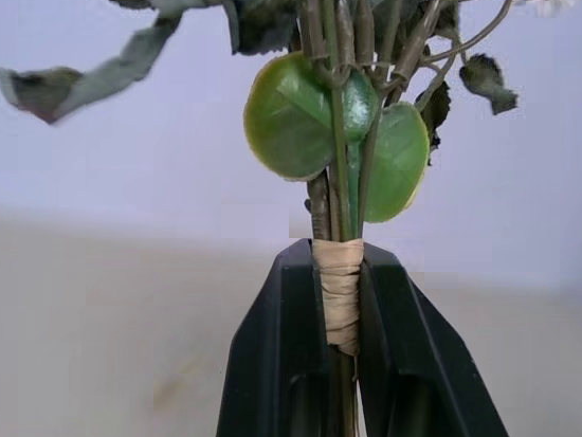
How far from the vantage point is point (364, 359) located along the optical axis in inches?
2.99

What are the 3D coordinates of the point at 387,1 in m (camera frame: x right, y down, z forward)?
(0.020, -0.044, 0.084)

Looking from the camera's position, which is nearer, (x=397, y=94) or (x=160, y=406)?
(x=397, y=94)

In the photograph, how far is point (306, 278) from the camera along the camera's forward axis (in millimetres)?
80

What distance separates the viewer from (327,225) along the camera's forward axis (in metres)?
0.09

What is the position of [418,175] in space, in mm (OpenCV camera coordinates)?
(28, -10, 93)

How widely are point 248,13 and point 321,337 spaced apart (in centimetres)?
6.5

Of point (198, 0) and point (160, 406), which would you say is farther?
point (160, 406)

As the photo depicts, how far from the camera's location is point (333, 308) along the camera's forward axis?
3.29 inches

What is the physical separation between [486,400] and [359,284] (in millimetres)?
32

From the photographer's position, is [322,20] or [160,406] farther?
[160,406]

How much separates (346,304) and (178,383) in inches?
13.65

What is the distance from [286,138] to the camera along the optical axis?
0.280 feet

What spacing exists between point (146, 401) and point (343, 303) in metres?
0.33

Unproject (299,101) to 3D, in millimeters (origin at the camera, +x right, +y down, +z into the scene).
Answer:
(2, -23, 83)

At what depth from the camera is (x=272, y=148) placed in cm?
8.7

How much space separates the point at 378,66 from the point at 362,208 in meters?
0.03

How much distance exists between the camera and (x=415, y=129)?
0.300 ft

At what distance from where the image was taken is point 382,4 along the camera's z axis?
0.08 m

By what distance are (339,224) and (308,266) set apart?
0.01m

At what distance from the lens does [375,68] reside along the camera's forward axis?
3.42 inches
